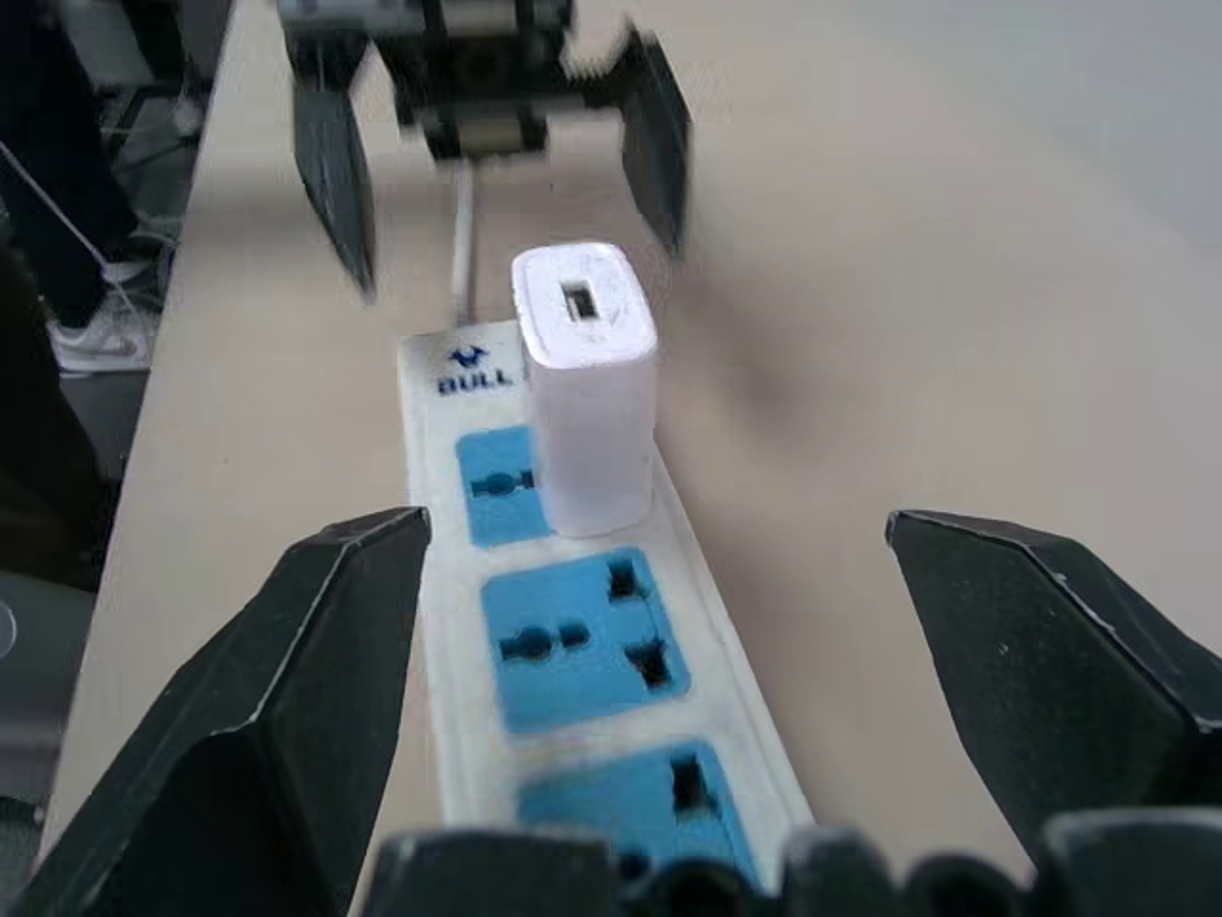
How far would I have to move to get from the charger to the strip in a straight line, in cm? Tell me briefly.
That's roughly 4.6 centimetres.
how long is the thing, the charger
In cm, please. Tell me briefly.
Approximately 5.9 centimetres.
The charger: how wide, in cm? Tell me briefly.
Close to 2.3 centimetres.
